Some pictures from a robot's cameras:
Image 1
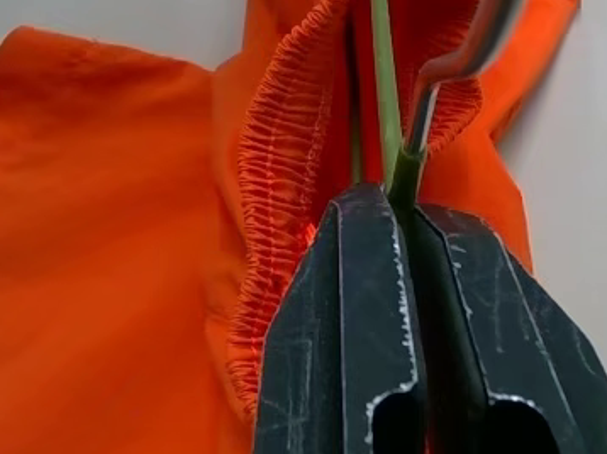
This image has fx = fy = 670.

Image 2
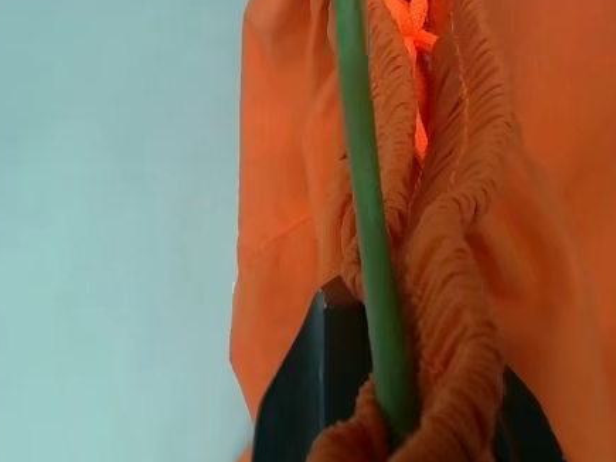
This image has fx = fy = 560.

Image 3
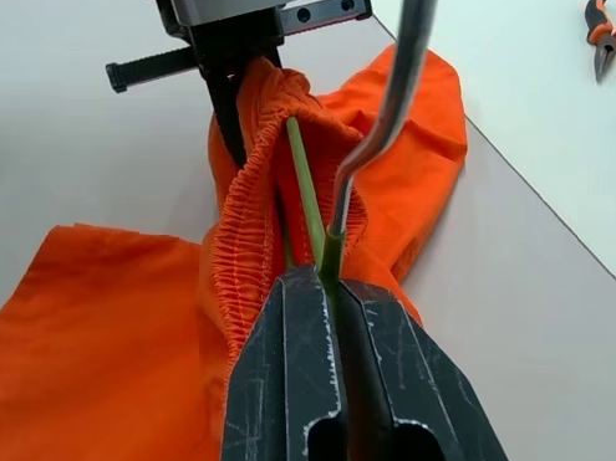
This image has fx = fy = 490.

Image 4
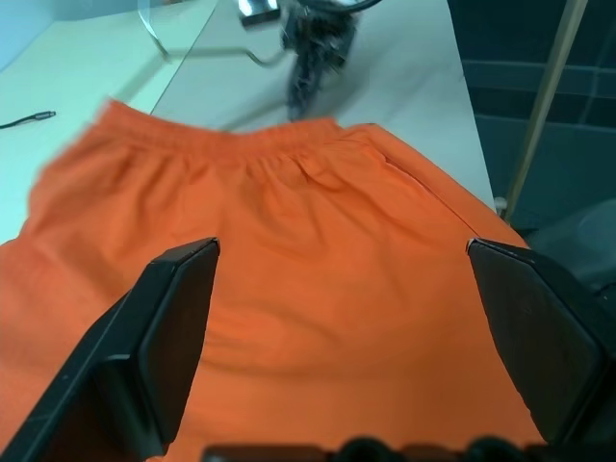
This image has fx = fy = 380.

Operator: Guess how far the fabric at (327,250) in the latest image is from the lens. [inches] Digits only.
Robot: 11.1
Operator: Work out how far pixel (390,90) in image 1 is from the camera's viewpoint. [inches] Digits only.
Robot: 4.5
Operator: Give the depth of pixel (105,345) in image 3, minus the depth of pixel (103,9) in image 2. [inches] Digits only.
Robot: -2.2
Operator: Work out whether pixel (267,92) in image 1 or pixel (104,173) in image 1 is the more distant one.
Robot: pixel (104,173) in image 1
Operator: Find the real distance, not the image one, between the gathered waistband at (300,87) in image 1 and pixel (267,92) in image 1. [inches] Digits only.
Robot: 0.3
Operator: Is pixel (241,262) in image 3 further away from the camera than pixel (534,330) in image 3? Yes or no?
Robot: No
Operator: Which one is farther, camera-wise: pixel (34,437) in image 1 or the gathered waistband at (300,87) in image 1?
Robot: pixel (34,437) in image 1
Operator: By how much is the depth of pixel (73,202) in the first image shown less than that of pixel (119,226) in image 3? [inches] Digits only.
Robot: 1.9
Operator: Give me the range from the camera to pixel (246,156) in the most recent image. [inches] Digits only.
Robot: 14.0
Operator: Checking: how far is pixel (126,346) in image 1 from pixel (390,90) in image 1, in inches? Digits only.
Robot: 5.5
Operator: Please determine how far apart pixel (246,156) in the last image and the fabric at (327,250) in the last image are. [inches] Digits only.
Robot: 5.2
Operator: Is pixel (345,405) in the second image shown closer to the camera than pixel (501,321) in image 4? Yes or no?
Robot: Yes
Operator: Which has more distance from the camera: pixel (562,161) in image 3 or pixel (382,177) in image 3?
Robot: pixel (562,161) in image 3
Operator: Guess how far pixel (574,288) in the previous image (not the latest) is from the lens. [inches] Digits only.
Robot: 11.6
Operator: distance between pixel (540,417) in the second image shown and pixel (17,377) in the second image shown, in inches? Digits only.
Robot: 8.9
